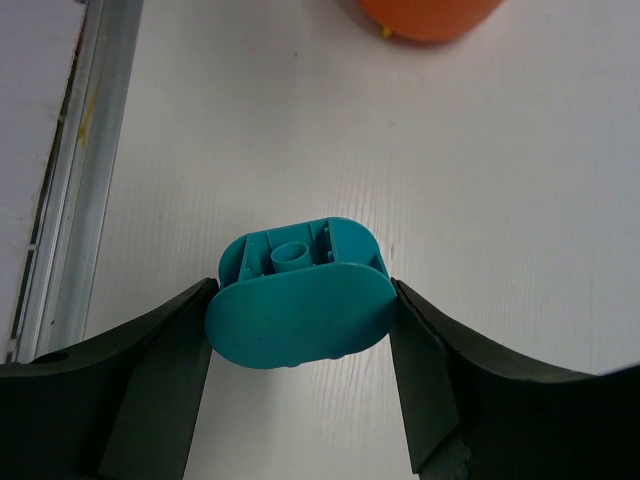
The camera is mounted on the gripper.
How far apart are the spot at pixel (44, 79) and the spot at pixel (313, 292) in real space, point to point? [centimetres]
27.9

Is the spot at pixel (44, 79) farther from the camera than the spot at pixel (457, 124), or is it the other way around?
spot at pixel (457, 124)

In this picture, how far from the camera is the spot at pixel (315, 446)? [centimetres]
27.1

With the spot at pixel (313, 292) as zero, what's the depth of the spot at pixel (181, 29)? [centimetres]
18.0

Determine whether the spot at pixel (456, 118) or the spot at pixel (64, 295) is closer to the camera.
spot at pixel (64, 295)

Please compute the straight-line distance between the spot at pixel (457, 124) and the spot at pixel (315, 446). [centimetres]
27.3

